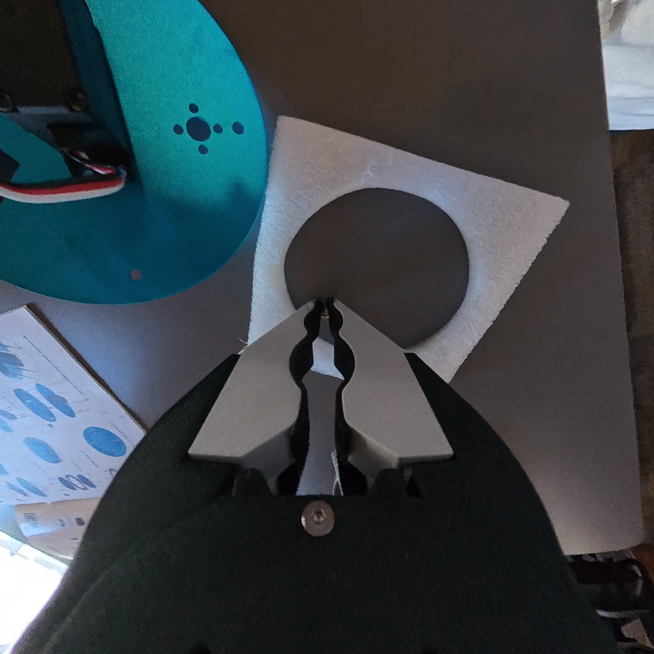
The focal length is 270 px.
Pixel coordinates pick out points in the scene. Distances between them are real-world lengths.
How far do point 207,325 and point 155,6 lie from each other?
133 millimetres

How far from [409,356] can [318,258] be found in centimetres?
7.3

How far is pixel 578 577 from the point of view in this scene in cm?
173.1

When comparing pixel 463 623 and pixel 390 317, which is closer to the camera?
pixel 463 623

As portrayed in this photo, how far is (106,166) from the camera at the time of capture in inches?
3.41

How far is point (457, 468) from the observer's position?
62mm

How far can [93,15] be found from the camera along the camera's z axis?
3.39 inches

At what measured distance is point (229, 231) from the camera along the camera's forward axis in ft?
0.374

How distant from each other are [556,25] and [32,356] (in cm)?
34.0

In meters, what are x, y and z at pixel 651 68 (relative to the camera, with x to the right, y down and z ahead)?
(0.191, -0.152, 0.161)

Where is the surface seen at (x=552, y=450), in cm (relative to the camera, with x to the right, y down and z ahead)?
(15.7, 8.6, 19.0)

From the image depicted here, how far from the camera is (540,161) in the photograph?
111 mm

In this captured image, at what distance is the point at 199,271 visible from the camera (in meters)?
0.114

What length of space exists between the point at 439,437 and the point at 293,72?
138 mm

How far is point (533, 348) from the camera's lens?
0.502 ft

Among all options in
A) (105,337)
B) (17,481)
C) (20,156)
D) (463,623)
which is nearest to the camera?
(463,623)

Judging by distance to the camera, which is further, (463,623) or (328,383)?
(328,383)

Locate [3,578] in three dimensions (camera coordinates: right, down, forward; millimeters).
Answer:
(-2558, 1995, 2173)

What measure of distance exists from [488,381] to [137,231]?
7.68 inches

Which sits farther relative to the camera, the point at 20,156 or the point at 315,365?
the point at 315,365

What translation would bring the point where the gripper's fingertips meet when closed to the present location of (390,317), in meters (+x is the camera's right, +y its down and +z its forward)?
(0.036, 0.009, 0.002)

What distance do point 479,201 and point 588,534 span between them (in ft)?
1.007

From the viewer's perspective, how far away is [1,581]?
2160 millimetres

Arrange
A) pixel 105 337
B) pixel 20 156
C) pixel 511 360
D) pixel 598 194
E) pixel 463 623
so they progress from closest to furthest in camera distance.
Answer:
pixel 463 623 < pixel 20 156 < pixel 598 194 < pixel 511 360 < pixel 105 337

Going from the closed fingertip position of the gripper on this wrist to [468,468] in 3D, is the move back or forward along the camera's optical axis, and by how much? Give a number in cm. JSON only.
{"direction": "back", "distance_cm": 9.1}

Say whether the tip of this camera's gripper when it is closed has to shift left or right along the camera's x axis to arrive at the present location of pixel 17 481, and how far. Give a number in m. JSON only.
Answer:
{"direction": "left", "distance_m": 0.348}

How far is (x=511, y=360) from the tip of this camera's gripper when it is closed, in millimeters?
112
